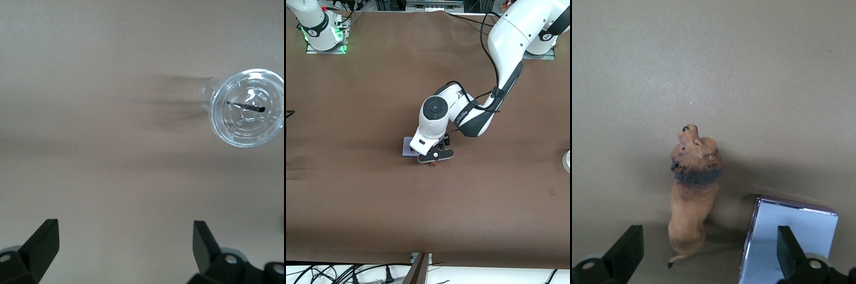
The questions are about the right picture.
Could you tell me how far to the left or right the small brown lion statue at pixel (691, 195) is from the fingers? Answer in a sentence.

It comes to 1.1 centimetres left.

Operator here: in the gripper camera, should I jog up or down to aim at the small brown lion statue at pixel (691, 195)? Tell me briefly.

Up, in the image.

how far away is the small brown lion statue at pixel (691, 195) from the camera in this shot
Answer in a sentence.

Its depth is about 14.7 centimetres.

